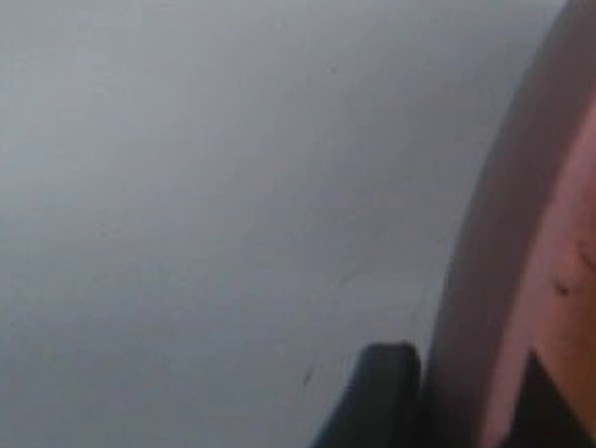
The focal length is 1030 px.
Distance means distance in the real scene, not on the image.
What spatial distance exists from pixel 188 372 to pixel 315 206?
0.182ft

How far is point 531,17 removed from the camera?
304 mm

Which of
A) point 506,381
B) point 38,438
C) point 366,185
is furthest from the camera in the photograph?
point 366,185

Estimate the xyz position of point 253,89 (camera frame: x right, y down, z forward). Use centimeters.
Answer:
(-1.2, -3.5, 27.1)

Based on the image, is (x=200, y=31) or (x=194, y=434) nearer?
(x=200, y=31)

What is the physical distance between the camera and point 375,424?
0.316 feet

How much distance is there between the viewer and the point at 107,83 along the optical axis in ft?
0.84

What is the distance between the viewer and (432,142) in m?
0.30

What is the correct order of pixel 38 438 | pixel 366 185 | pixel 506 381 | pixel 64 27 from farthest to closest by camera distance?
pixel 366 185 > pixel 38 438 > pixel 64 27 > pixel 506 381

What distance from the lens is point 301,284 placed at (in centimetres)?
29.2

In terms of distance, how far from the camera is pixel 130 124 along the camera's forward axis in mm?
259

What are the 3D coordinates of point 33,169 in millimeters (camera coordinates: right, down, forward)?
(-61, -13, 252)

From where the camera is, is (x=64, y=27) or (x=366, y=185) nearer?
(x=64, y=27)

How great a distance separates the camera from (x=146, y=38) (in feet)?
0.84

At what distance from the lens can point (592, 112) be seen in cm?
8.8

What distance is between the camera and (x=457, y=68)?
0.30m

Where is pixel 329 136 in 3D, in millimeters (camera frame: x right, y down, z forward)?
(9, -24, 284)

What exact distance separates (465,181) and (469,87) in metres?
0.03

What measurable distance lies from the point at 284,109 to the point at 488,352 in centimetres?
18.9

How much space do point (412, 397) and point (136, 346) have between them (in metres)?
0.18

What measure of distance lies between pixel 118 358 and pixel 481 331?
0.628 ft

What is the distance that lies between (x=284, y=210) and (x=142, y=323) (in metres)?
0.05
